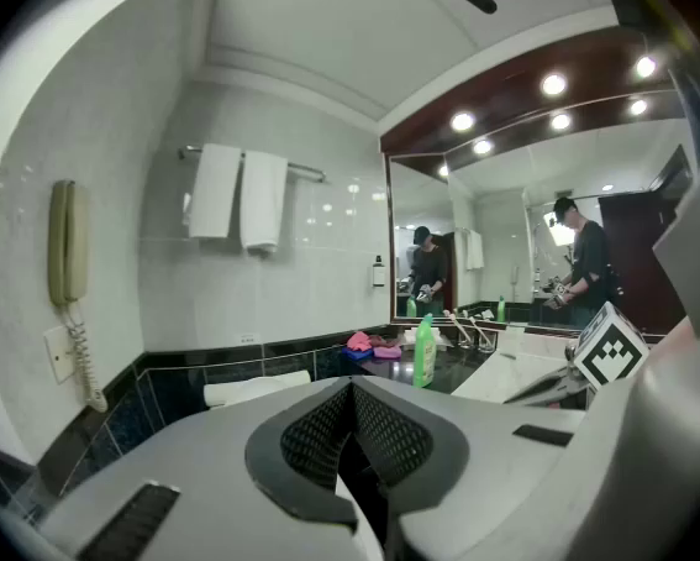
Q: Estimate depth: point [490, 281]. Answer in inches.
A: 70 in
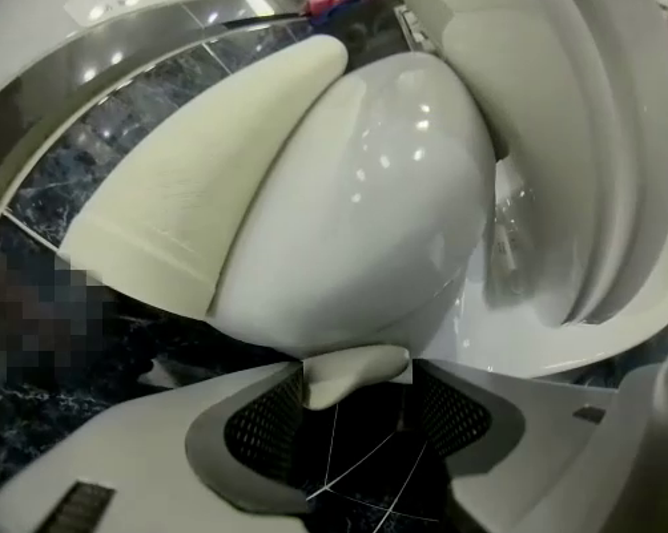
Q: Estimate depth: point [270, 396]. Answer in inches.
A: 3 in
